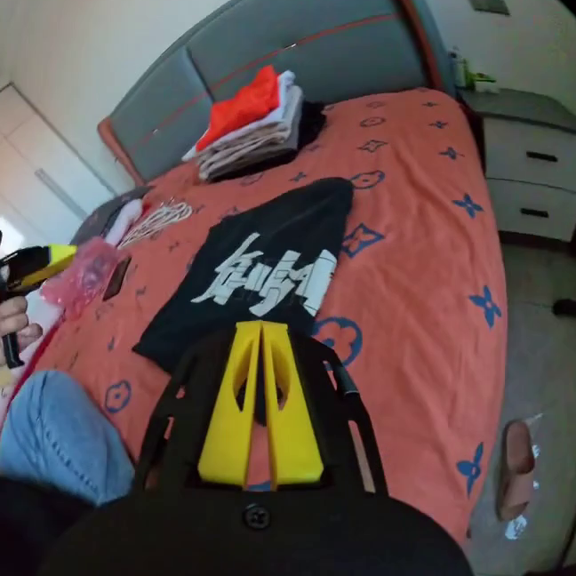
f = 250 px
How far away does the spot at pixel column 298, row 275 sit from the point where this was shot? About 40.9 cm.
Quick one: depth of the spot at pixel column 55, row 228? 208.6 cm, roughly.
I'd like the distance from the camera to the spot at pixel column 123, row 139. Roughly 160.2 cm from the viewpoint.
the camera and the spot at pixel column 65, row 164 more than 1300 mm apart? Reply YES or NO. YES.
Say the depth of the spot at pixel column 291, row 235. It's roughly 48.0 cm from the lens.
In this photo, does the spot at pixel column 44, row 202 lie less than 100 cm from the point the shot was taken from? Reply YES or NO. NO.
